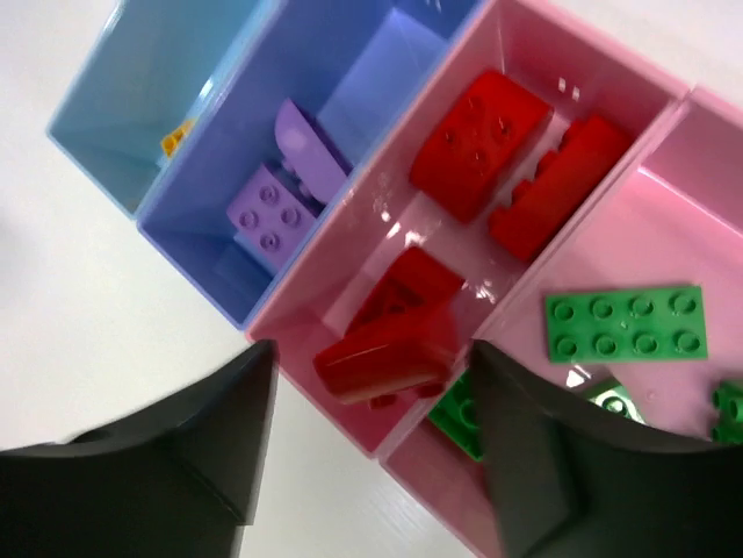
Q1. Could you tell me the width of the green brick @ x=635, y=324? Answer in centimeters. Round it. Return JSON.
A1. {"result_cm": 3}

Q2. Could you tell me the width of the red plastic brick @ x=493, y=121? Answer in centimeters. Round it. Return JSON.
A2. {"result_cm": 3}

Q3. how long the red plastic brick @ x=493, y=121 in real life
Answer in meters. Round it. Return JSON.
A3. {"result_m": 0.06}

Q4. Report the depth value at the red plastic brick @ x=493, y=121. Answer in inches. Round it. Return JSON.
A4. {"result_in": 8}

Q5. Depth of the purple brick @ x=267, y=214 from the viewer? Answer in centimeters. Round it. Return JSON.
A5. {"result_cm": 22}

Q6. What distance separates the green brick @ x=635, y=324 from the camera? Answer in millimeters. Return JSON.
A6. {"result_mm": 197}

